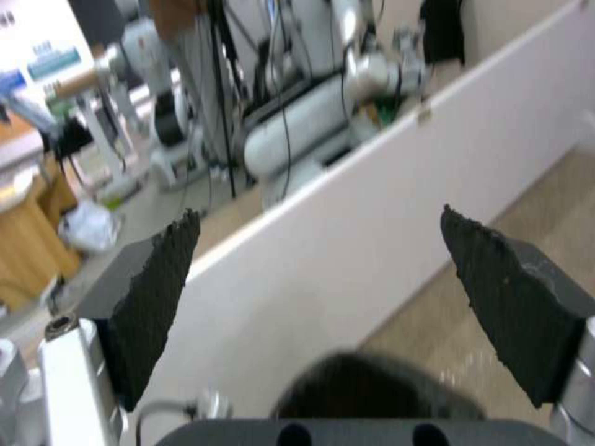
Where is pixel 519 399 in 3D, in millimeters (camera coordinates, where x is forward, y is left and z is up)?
(660, -487, -294)

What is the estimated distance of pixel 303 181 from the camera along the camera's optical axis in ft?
4.048

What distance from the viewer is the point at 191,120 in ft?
8.076

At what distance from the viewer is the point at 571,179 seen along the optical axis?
1.085 meters

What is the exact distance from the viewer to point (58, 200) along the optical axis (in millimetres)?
2142

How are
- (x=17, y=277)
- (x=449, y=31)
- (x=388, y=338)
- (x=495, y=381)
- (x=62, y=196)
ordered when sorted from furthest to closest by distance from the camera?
(x=62, y=196) > (x=17, y=277) > (x=449, y=31) > (x=388, y=338) > (x=495, y=381)

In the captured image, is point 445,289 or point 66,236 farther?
point 66,236

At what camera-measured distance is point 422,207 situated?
82.7 cm

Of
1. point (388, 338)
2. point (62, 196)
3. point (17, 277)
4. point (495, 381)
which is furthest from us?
point (62, 196)

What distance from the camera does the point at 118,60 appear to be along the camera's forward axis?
2310 millimetres

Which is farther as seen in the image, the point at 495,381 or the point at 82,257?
the point at 82,257

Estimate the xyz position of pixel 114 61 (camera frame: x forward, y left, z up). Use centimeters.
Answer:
(229.8, 140.4, 92.6)

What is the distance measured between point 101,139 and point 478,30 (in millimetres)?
2902

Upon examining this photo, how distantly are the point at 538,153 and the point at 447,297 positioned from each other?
524 millimetres

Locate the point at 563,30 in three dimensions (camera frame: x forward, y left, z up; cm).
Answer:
(91.8, -80.7, 43.7)

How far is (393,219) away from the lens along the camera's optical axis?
79.1 cm

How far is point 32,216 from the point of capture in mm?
1776

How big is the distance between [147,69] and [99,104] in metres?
0.674

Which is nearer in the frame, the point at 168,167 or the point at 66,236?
the point at 66,236

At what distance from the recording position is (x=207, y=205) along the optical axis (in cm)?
204.4

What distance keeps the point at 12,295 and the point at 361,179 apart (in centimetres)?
217.3

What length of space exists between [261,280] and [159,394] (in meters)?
0.274

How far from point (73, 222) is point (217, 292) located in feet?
6.223
